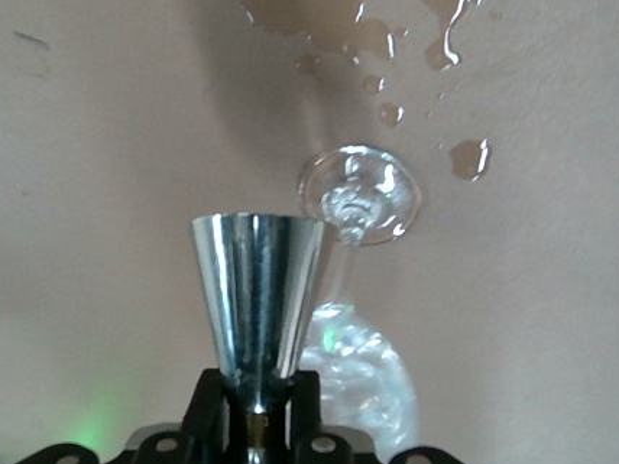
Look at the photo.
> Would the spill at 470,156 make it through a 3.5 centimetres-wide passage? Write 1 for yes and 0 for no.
1
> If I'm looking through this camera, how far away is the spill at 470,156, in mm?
287 millimetres
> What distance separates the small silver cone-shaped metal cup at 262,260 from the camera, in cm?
14.0 centimetres
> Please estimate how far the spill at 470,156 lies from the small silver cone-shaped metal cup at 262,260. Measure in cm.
18.1 centimetres
